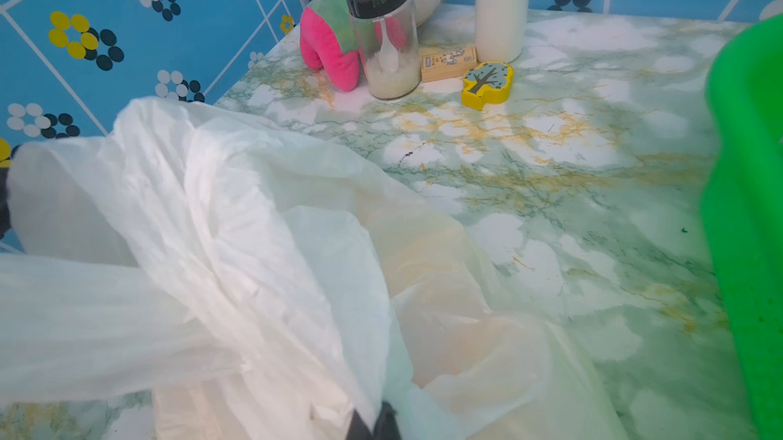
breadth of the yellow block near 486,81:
46 mm.
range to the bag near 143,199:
109 mm.
